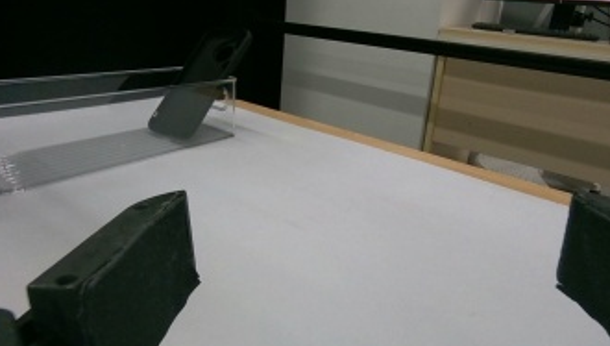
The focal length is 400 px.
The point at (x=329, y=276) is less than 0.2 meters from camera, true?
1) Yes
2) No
2

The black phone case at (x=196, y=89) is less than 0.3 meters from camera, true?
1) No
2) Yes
1

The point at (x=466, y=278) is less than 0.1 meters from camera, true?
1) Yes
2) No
2

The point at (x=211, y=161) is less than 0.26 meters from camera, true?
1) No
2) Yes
1

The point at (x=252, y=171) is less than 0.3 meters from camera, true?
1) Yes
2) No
2

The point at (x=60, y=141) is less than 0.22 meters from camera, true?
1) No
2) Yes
1

